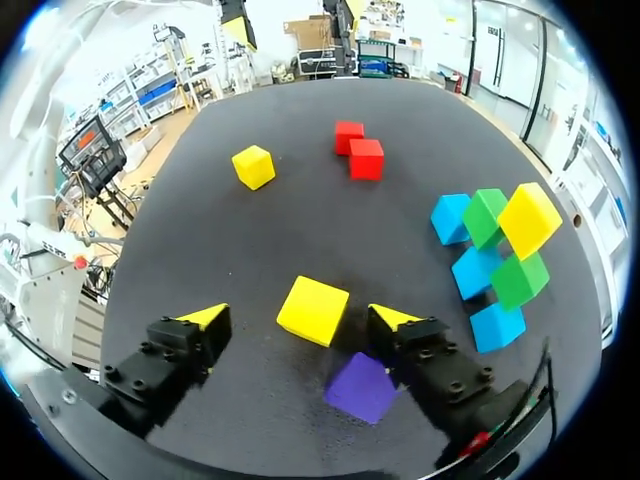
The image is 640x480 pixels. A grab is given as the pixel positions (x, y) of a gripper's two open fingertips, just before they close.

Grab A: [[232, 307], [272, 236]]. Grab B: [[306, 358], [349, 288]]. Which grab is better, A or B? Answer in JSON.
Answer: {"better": "B", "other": "misses"}

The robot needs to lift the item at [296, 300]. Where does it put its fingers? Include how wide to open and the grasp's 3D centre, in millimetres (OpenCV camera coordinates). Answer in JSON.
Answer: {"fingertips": [[278, 302], [354, 332]], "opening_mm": 52, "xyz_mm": [5, 52, 123]}

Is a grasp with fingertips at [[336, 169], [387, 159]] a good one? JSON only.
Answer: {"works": true}

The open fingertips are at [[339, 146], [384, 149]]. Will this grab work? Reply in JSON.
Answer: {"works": false, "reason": "misses"}

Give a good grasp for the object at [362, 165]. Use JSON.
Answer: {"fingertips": [[339, 164], [388, 165]]}

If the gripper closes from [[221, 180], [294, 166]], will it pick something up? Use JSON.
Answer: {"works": true}

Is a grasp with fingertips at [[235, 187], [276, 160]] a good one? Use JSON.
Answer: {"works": true}

